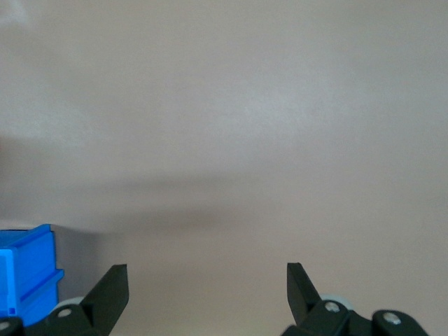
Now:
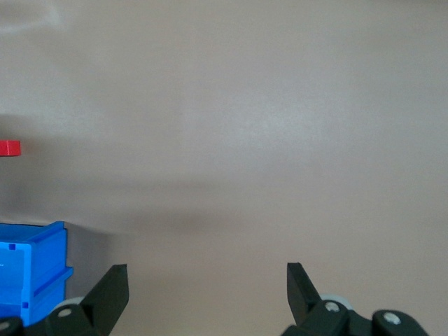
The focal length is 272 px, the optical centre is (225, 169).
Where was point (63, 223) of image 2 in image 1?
[49, 226]
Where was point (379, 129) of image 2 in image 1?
[365, 107]
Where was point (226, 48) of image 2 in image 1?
[200, 33]
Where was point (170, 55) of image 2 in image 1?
[143, 45]
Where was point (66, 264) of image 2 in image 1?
[56, 267]
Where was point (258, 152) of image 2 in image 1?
[242, 140]
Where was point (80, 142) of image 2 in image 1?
[59, 142]
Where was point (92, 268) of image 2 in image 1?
[83, 269]
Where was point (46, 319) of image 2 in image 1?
on the gripper
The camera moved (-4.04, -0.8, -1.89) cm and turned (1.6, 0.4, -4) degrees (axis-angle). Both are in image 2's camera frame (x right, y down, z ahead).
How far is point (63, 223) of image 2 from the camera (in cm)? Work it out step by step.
In image 1: (49, 226)
Lens distortion: small
Corrected for the turn = (49, 226) rotated by (-1.6, -0.4, 4) degrees = (41, 222)
Disparity in x = 41 − 63 = -22 px
Pixels from centre = 41 − 225 = -184 px
Depth = (focal length × move right − pixels from centre × move ahead) ÷ disparity = (272 × (-4.04) − (-184) × (-1.89)) ÷ (-22) = (-1098.88 − 347.76) ÷ (-22) = -1446.64 ÷ (-22) = 65.8 cm
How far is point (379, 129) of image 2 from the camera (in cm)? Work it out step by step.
In image 1: (365, 107)
Lens distortion: small
Corrected for the turn = (365, 107) rotated by (-1.6, -0.4, 4) degrees = (366, 125)
Disparity in x = 366 − 379 = -13 px
Pixels from centre = 366 − 225 = 141 px
Depth = (focal length × move right − pixels from centre × move ahead) ÷ disparity = (272 × (-4.04) − 141 × (-1.89)) ÷ (-13) = (-1098.88 − (-266.49)) ÷ (-13) = -832.39 ÷ (-13) = 64.0 cm
